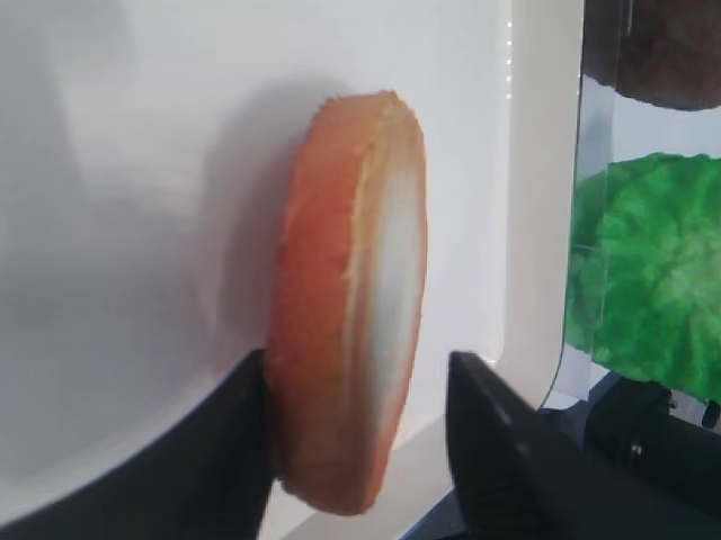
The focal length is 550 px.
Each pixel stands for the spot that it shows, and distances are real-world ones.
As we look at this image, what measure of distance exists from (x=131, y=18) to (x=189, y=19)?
0.043 ft

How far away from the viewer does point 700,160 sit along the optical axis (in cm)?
22.4

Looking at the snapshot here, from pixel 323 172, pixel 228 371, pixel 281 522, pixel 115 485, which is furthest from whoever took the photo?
pixel 281 522

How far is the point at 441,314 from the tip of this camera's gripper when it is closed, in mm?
100

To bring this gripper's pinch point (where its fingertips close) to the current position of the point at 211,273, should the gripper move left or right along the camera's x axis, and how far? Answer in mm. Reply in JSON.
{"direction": "left", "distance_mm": 39}

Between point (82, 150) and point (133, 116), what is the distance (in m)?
0.013

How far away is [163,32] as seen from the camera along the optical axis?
0.120 m

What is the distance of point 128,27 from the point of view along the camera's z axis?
11.4 cm

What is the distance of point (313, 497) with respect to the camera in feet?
0.344

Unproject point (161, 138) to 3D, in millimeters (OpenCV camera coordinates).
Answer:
(-45, -24, 125)

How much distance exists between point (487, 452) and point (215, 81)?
3.89 inches

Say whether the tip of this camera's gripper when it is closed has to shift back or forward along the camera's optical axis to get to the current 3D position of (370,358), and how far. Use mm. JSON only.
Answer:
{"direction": "back", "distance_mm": 19}

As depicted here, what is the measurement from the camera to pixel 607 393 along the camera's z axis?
0.419 metres

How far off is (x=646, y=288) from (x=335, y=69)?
7.32 inches

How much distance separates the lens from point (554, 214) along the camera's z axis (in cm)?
22.3

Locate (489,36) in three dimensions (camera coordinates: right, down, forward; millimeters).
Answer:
(45, -73, 195)

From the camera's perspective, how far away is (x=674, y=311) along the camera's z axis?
0.255 m

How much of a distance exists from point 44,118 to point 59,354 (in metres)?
0.050

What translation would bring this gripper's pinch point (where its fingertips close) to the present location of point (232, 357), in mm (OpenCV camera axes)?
(-36, 3, 31)

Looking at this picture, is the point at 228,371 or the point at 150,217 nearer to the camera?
the point at 150,217

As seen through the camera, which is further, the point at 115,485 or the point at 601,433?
the point at 601,433

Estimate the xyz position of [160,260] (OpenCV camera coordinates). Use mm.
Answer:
(-48, 4, 131)

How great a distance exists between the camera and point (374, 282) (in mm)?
101

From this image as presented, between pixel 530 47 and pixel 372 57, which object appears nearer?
pixel 372 57

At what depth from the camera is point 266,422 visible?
10.3cm

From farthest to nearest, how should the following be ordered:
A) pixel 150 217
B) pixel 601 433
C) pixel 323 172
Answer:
pixel 601 433 → pixel 150 217 → pixel 323 172

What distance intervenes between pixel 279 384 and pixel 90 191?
0.191 feet
